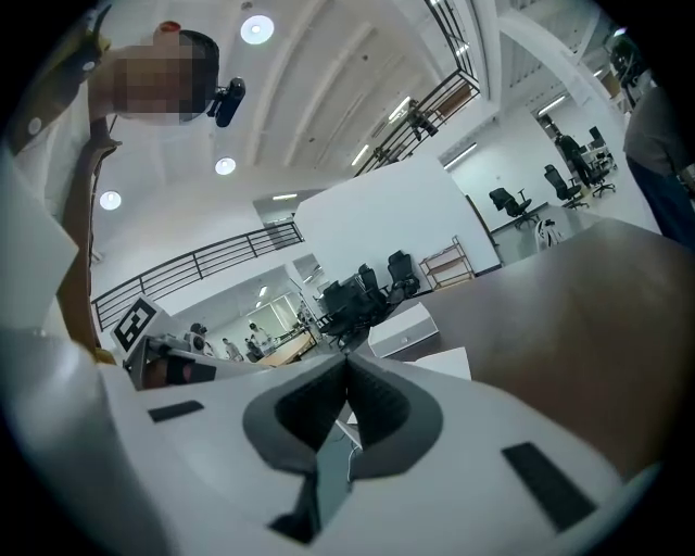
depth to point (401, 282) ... 264.0 centimetres
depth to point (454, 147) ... 272.4 centimetres
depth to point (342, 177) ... 642.6 centimetres
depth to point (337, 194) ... 348.6 centimetres
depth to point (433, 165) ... 214.5 centimetres
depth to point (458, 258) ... 230.3 centimetres
